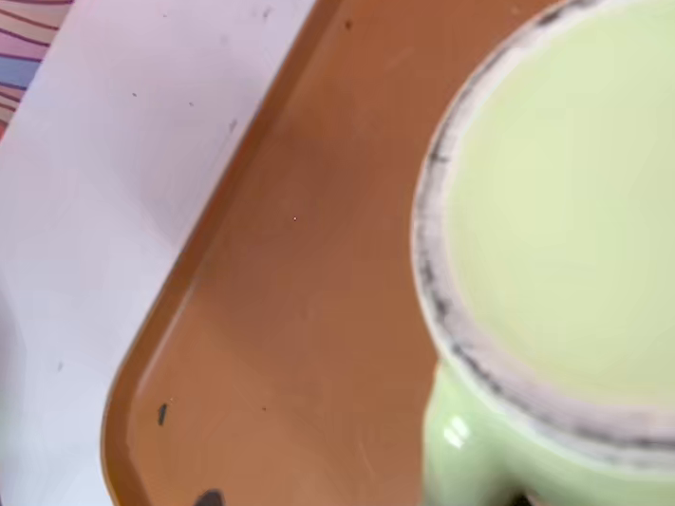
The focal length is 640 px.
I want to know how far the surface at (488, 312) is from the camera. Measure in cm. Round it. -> Approx. 9 cm
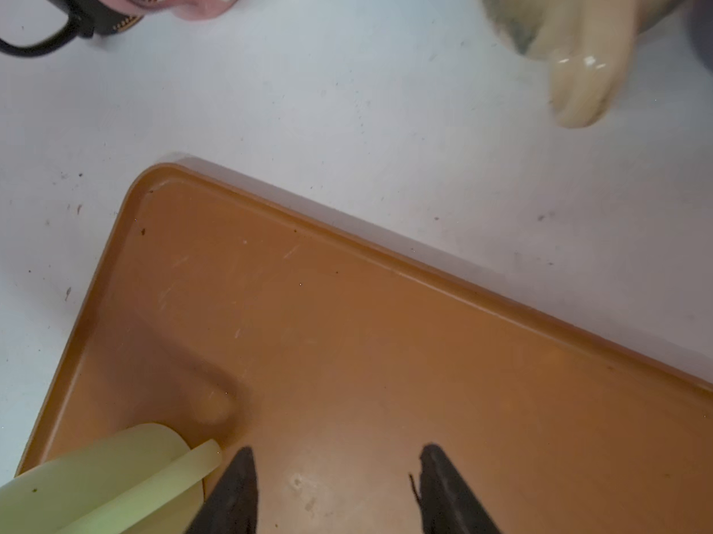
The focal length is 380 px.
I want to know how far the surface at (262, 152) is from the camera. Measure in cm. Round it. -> Approx. 26 cm
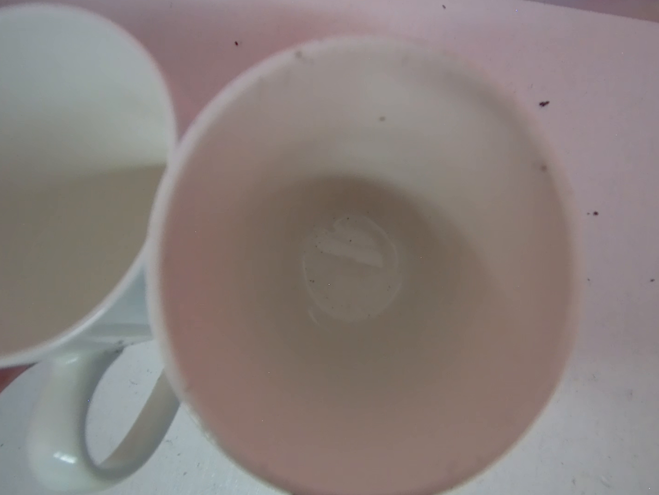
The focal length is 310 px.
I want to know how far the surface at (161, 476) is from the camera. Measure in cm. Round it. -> Approx. 16 cm
